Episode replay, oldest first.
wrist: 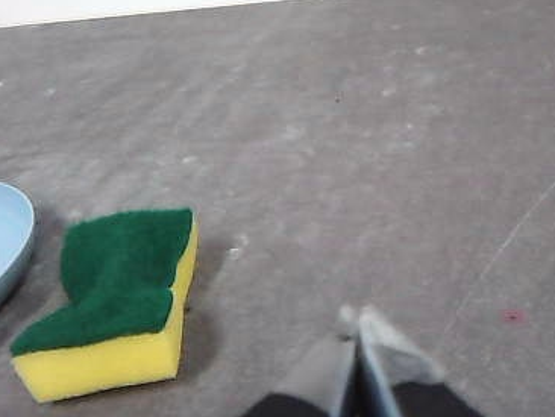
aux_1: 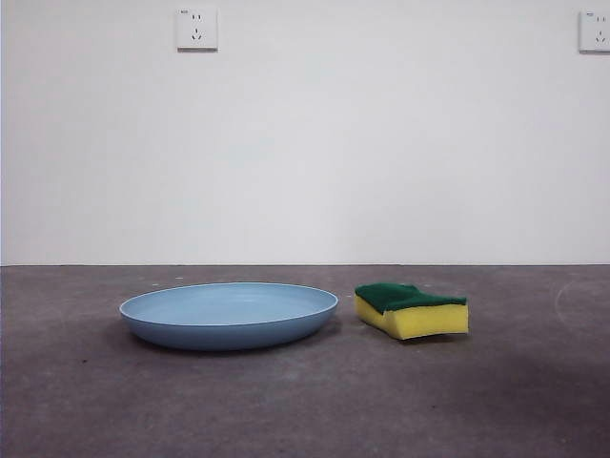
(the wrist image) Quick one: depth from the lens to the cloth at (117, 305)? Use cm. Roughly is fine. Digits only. 31
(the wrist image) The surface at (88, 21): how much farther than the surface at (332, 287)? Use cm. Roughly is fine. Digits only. 53
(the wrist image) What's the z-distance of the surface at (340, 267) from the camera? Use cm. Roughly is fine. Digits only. 35
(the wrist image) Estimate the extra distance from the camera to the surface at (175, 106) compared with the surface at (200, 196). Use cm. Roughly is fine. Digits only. 14
